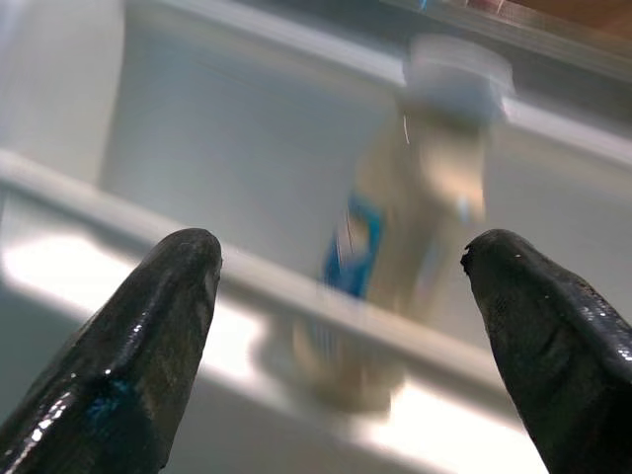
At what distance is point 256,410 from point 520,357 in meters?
0.100

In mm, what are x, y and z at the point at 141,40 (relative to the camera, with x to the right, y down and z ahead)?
(-78, -86, 175)

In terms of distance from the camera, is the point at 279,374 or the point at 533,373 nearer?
the point at 533,373

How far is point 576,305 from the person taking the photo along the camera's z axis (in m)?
0.067

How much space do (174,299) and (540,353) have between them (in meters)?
0.067

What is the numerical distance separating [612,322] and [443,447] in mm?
93

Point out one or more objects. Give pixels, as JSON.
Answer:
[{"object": "bottle", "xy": [415, 216]}]

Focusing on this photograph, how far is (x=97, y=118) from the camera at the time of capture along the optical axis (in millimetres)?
170

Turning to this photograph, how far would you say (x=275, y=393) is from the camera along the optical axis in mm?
144

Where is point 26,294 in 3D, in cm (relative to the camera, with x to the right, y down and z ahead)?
(-11.2, 2.3, 15.2)

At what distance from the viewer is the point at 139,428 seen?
0.062 m

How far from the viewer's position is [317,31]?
0.598 feet

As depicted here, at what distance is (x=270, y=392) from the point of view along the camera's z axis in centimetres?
14.4

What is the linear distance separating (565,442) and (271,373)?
0.098 metres

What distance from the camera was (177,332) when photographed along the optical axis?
71 mm

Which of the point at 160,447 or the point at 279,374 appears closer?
the point at 160,447

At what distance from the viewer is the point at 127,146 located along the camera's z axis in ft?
0.609
